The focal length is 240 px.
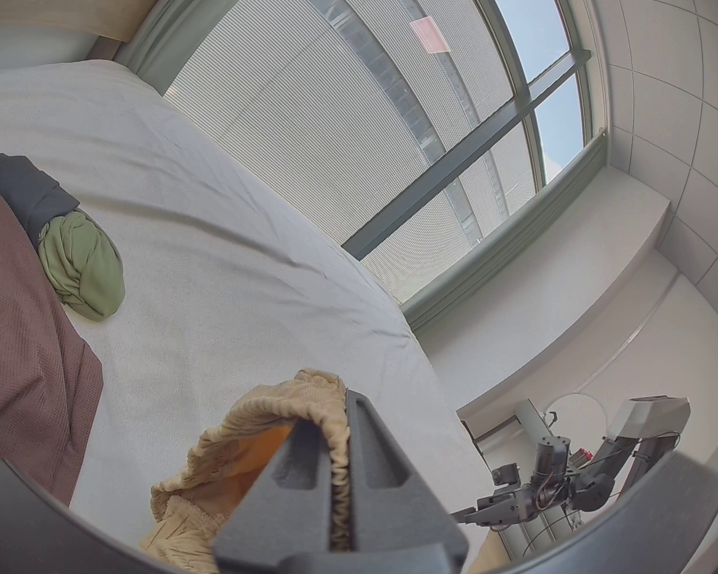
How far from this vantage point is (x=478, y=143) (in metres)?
1.300

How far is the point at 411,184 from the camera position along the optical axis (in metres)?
1.472

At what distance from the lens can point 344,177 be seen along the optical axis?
128.6cm

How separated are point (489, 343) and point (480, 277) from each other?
1.811 ft

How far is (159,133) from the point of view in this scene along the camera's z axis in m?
0.457

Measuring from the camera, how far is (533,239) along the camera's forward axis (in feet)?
6.278

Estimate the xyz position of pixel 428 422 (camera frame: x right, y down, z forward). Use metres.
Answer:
(0.232, 0.443, 0.736)

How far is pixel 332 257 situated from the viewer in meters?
1.075

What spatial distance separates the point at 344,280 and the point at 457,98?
4.218ft

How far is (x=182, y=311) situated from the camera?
11.21 inches

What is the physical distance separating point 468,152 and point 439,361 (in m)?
1.625

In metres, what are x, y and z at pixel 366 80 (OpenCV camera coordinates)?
(0.058, -1.006, 0.955)

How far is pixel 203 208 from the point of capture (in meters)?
0.462

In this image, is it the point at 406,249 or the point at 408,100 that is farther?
the point at 406,249

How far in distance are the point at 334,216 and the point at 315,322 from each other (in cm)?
99.2

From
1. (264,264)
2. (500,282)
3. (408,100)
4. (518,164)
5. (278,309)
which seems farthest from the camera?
(500,282)

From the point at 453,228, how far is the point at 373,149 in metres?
0.855

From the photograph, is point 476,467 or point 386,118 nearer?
point 476,467

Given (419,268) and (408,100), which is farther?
(419,268)

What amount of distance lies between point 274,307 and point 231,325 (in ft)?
0.445

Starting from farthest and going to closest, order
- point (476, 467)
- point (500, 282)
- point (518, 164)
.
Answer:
point (500, 282) → point (518, 164) → point (476, 467)

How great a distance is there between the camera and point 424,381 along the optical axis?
0.996 meters

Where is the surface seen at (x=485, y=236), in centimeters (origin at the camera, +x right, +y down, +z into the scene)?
(106.7, -40.4, 190.6)
